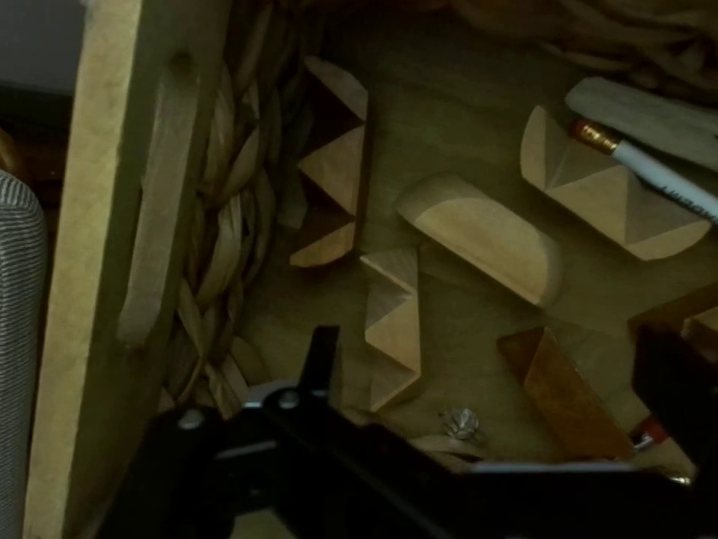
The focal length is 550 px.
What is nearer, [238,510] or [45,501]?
[238,510]

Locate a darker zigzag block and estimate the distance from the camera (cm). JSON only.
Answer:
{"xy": [343, 172], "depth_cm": 19.8}

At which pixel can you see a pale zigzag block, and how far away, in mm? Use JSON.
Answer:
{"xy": [396, 330], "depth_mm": 208}

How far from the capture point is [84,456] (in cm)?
14.1

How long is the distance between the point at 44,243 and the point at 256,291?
309mm

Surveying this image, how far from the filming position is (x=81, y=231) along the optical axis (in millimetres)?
122

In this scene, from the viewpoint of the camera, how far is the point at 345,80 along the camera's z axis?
19.3cm

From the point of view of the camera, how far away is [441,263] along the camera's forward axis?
224mm

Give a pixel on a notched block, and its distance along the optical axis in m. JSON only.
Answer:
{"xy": [601, 188], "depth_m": 0.186}

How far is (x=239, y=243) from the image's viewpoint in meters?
0.184

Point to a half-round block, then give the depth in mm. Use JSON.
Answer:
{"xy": [482, 239], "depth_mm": 196}

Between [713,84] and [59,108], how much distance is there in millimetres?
747

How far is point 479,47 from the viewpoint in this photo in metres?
0.203

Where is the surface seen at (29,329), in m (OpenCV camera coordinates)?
(-0.266, 0.048, 0.459)

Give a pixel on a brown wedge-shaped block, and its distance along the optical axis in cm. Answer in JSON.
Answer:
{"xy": [568, 397], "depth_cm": 20.4}

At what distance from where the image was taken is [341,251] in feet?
0.676

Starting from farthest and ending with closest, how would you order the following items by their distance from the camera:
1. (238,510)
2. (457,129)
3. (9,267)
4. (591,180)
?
(9,267), (457,129), (591,180), (238,510)

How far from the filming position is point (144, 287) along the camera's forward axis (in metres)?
0.156

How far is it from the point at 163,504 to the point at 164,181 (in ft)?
0.297

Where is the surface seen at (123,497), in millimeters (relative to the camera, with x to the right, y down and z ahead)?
(-37, 36, 89)

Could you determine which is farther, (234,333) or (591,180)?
(234,333)

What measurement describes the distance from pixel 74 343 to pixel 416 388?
14.3cm
